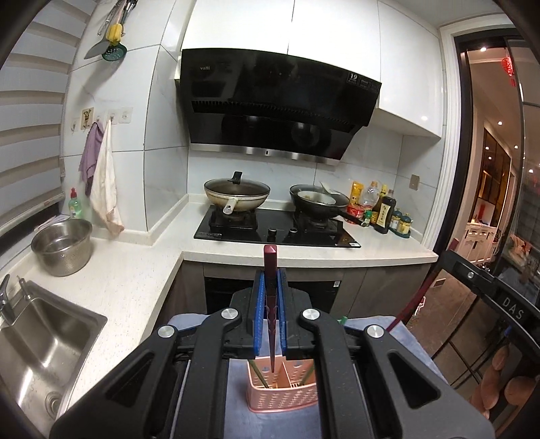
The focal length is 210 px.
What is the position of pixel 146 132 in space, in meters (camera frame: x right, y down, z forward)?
(-0.426, -0.297, 0.576)

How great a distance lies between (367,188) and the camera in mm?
1346

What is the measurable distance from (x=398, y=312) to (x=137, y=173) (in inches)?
61.66

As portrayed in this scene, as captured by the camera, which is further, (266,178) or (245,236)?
(266,178)

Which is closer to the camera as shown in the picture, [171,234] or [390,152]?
[171,234]

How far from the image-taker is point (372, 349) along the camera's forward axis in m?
0.050

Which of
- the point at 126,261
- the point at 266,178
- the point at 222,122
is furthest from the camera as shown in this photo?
the point at 266,178

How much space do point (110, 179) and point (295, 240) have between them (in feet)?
2.625

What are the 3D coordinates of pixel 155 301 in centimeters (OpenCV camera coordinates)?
(-30.6, 21.9, 46.1)

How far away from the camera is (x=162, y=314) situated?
494 mm

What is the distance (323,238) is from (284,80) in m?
0.744

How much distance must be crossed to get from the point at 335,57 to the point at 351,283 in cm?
104.2

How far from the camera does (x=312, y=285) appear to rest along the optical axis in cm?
86.2

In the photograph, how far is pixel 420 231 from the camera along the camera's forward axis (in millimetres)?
1072

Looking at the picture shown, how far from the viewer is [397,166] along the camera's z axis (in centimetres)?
132.1

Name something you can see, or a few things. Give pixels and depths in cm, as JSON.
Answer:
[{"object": "pink utensil basket", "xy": [282, 395], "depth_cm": 24.0}]

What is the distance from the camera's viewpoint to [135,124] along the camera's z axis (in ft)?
1.800

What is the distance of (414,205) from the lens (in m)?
1.145
